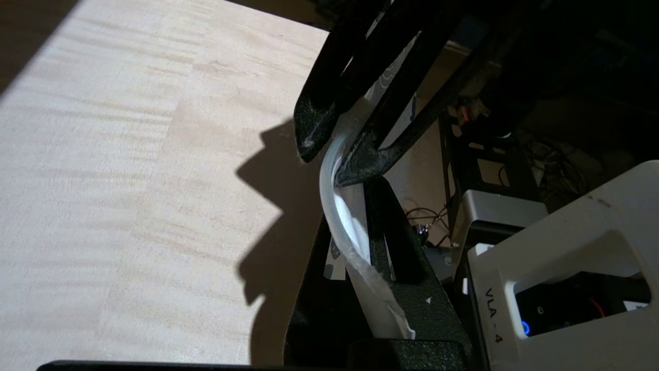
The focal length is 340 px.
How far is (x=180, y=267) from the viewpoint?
15.8 centimetres

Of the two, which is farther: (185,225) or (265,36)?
(265,36)

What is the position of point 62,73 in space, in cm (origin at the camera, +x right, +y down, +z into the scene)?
(-15.6, -6.7, 19.3)

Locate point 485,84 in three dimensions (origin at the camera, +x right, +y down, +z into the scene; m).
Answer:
(0.250, -0.170, 0.541)

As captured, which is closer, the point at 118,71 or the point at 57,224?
the point at 57,224

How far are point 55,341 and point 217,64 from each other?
0.185 m

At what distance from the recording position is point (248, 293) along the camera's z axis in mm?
162

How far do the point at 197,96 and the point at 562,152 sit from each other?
6.403 ft

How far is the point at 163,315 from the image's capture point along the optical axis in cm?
14.5

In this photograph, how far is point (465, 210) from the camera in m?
0.485

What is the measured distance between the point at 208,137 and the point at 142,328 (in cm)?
10.9

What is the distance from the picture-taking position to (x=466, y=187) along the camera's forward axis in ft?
1.664

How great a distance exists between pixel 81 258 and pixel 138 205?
3.3cm

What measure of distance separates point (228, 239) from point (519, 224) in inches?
17.68

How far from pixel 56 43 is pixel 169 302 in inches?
7.02

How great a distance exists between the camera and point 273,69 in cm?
25.4

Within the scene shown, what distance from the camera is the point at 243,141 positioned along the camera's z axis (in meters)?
0.209

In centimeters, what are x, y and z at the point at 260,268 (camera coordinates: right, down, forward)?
(-3.6, 4.0, 17.0)

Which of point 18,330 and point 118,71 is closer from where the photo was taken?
point 18,330

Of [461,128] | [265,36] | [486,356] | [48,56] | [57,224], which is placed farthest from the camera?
[461,128]

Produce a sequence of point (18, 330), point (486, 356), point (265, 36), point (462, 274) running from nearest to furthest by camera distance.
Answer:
point (18, 330) → point (265, 36) → point (486, 356) → point (462, 274)

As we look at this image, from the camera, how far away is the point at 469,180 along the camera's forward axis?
51.9 cm

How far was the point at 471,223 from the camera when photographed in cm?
46.7
